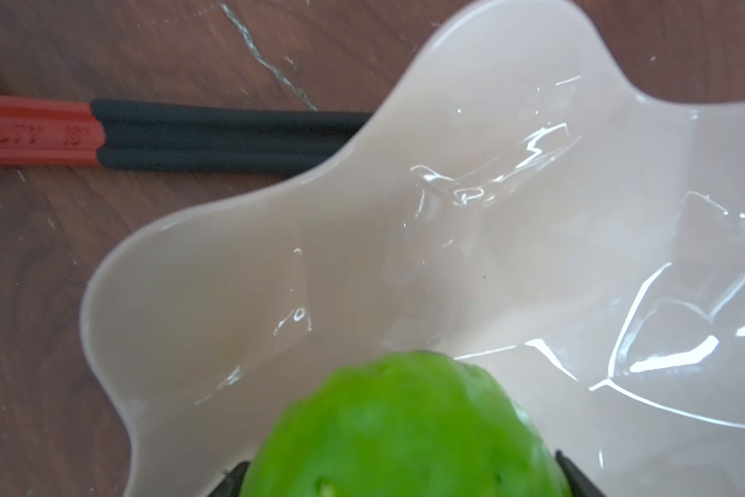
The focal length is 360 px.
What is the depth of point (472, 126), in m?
0.10
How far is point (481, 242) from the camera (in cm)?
12.8
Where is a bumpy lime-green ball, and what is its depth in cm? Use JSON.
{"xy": [404, 479], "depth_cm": 6.1}
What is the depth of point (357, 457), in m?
0.06
